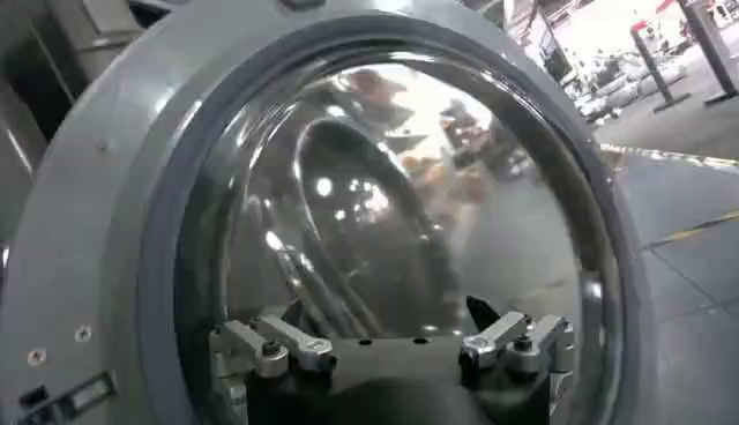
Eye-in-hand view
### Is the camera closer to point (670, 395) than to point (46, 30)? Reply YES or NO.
NO.

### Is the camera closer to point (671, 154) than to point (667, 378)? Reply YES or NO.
NO.

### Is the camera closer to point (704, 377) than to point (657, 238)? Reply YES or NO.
YES.

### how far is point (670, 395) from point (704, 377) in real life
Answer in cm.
Around 8cm, point to point.

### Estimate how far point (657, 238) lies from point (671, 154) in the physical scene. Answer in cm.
Close to 134cm.

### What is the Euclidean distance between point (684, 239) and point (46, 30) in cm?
roughly 176cm

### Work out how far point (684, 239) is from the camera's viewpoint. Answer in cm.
The depth is 135cm.

